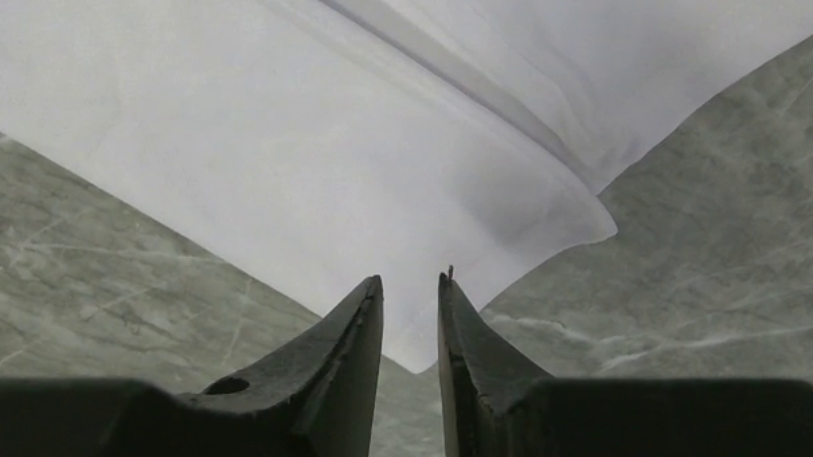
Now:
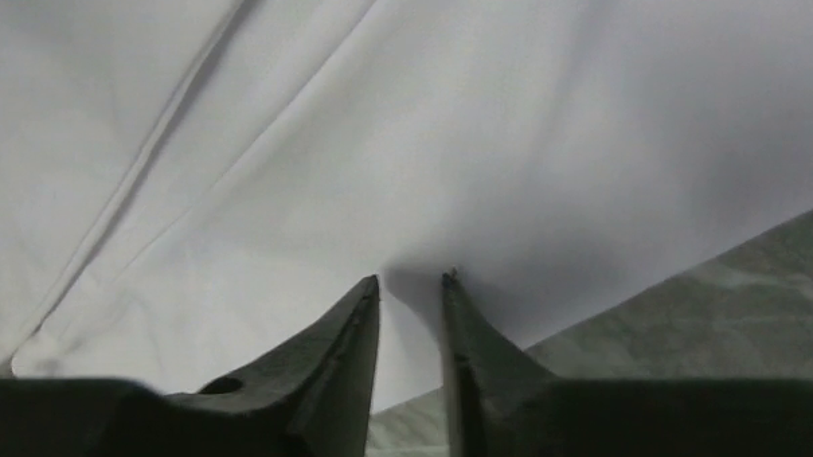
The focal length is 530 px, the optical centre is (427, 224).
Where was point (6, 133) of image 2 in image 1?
out of view
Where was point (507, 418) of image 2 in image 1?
on the gripper
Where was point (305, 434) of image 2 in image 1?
on the gripper
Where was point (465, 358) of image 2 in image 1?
on the gripper
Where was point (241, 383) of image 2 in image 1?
on the gripper
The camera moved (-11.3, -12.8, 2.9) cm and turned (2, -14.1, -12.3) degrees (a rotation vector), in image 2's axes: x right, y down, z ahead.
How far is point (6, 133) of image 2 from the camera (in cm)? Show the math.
Same point in image 1: out of view, so can't triangulate
Depth by eye: about 18.1 cm
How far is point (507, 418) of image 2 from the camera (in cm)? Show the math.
Same point in image 1: it moves with the camera, so can't triangulate
Depth by eye: about 4.2 cm
